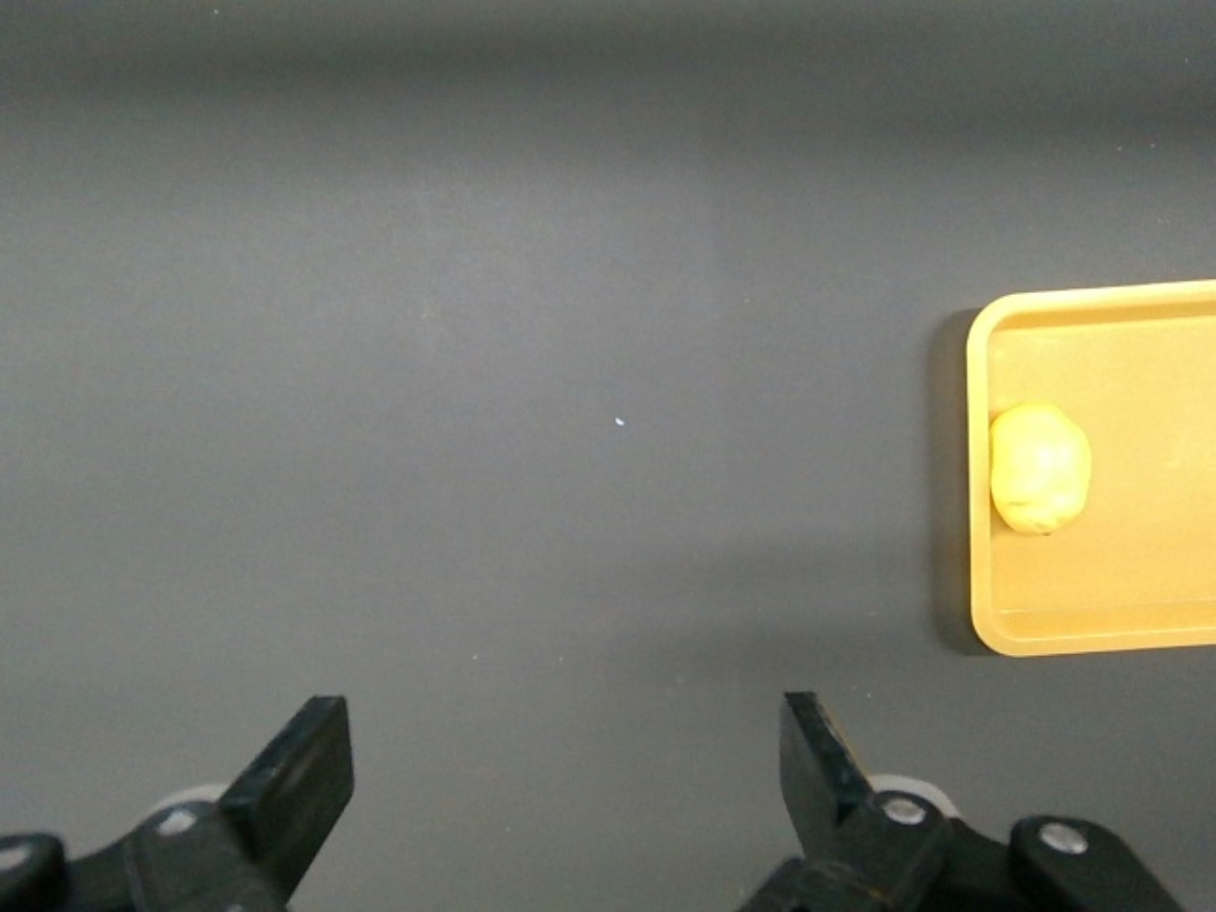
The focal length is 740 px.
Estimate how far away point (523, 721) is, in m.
0.578
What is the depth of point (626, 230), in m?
0.539
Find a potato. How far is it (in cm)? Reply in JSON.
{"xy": [1042, 468], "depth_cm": 49.9}
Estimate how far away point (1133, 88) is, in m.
0.523
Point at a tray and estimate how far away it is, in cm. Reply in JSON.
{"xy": [1140, 342], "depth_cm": 53.6}
